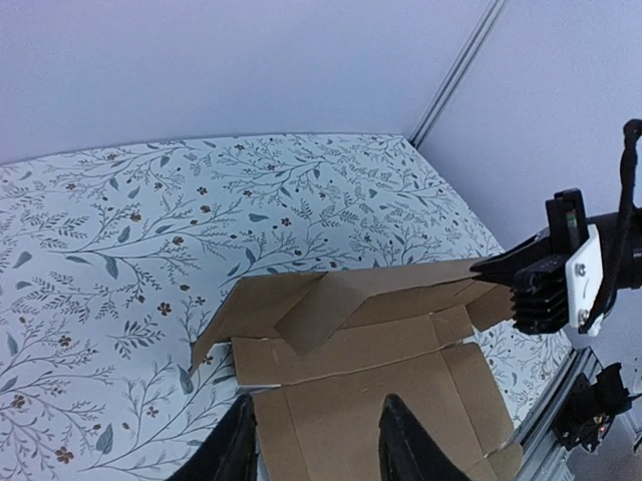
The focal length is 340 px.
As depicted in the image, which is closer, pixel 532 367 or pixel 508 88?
pixel 532 367

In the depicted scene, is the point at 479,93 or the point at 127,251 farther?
the point at 479,93

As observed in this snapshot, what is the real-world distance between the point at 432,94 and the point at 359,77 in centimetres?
27.9

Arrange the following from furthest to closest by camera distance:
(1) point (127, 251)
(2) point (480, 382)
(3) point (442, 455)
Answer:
(2) point (480, 382) → (1) point (127, 251) → (3) point (442, 455)

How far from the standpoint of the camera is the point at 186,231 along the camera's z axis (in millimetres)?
454

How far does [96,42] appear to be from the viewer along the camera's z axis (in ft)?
1.194

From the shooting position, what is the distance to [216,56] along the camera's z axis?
48.9cm

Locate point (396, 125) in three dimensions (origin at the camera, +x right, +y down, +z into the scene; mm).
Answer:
(212, -296, 875)

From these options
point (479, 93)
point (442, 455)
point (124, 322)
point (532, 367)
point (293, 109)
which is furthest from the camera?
point (479, 93)

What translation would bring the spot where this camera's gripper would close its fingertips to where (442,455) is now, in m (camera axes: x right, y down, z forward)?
(0.027, -0.004, -0.031)

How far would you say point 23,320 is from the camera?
0.934 ft

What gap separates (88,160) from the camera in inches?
18.38

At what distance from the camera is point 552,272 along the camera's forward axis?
0.140 metres

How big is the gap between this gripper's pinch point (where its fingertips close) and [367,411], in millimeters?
329

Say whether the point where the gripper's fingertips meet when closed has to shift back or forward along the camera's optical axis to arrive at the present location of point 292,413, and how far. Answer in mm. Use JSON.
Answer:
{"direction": "forward", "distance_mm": 252}

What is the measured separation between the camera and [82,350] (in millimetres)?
299

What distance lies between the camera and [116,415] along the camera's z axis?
0.273 metres

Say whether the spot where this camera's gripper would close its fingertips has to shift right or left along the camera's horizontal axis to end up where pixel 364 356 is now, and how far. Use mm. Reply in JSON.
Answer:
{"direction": "right", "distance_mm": 60}

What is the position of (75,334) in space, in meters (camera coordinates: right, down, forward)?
(-0.271, 0.111, 0.307)

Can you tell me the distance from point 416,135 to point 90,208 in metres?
0.843

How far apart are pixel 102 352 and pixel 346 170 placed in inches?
21.60

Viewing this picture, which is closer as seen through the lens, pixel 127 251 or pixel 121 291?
pixel 121 291

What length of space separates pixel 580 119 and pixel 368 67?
0.491 metres

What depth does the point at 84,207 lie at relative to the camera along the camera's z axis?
0.412 metres

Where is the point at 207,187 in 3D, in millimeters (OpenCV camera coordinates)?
(-177, -76, 524)

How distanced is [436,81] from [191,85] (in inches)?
24.37

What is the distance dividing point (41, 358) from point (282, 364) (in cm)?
28.1
